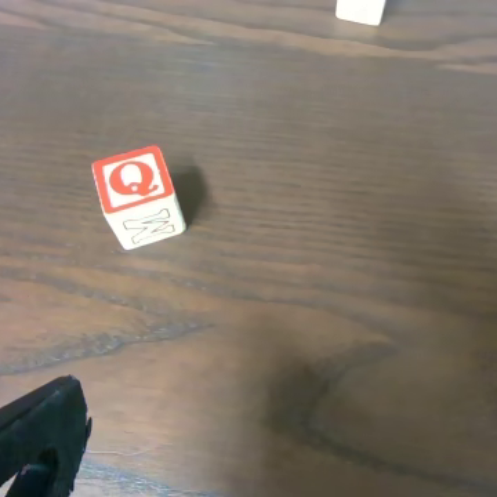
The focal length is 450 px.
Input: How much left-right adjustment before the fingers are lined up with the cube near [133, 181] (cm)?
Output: left 7.0
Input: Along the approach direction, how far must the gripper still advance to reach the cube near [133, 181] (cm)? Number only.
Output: 11.2
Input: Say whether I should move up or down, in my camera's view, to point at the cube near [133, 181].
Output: up
